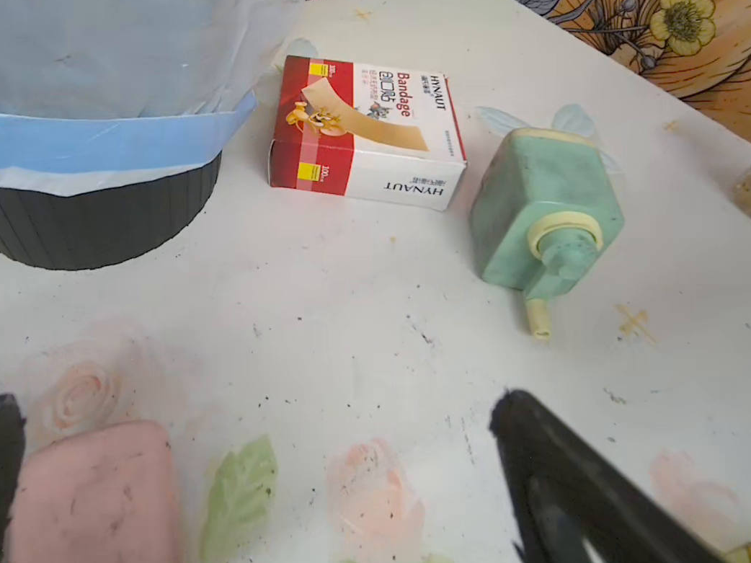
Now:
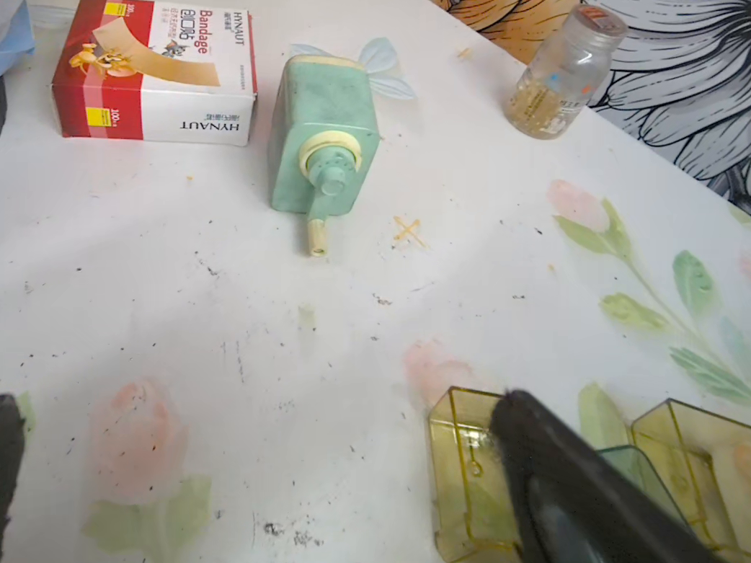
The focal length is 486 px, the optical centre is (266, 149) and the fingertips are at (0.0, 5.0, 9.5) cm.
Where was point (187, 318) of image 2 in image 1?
[408, 384]
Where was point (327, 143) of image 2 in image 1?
[567, 224]
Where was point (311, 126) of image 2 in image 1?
[548, 205]
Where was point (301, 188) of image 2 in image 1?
[521, 264]
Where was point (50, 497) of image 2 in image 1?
[298, 544]
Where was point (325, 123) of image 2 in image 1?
[563, 203]
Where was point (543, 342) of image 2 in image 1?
out of view
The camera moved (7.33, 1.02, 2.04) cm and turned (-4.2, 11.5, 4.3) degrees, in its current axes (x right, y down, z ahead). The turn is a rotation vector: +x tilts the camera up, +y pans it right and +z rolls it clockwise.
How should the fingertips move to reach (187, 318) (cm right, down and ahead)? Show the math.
In image 1: (408, 384)
Lens distortion: small
With the camera's turn undone = (408, 384) rotated by (4.2, -11.5, -4.3) degrees = (319, 326)
Parallax in x = 319 − 187 = 132 px
Pixels from centre = 319 − 266 = 53 px
Depth = (focal length × move right − pixels from centre × move ahead) ÷ parallax = (486 × 7.33 − 53 × 2.04) ÷ 132 = (3562.38 − 108.12) ÷ 132 = 3454.26 ÷ 132 = 26.2 cm
Right of the camera ≈ -4.3 cm
Down from the camera ≈ 8.5 cm
Offset = (right, down, depth) − fingertips = (-4.3, 8.5, 26.2) − (0.0, 5.0, 9.5) = (-4.3, 3.5, 16.7) cm
Between the fingers? no
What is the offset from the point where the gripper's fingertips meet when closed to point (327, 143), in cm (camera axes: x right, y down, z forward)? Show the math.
In image 1: (567, 224)
Lens distortion: small
With the camera's turn undone = (567, 224) rotated by (4.2, -11.5, -4.3) degrees = (447, 165)
Parallax in x = 447 − 327 = 120 px
Pixels from centre = 447 − 266 = 181 px
Depth = (focal length × move right − pixels from centre × move ahead) ÷ parallax = (486 × 7.33 − 181 × 2.04) ÷ 120 = (3562.38 − 369.24) ÷ 120 = 3193.14 ÷ 120 = 26.6 cm
Right of the camera = (x − centre x) × depth ÷ focal length = (327 − 266) × 26.6 ÷ 486 = 3.3 cm
Down from the camera = (y − centre y) × depth ÷ focal length = (143 − 149) × 26.6 ÷ 486 = -0.3 cm
Offset = (right, down, depth) − fingertips = (3.3, -0.3, 26.6) − (0.0, 5.0, 9.5) = (3.3, -5.3, 17.1) cm
Between the fingers? no
